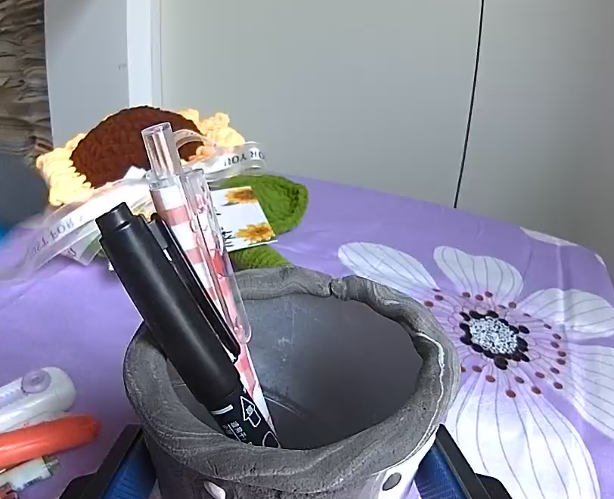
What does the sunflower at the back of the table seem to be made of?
Crocheted yarn
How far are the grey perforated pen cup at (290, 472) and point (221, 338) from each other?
0.038 m
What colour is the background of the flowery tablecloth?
Light purple
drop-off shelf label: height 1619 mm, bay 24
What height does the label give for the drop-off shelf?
The label gives a height of 1619 mm.
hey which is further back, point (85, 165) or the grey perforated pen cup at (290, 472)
Point (85, 165)
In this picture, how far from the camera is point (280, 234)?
0.375 m
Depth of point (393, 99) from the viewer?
0.636 m
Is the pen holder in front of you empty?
No, there are pens standing in it.
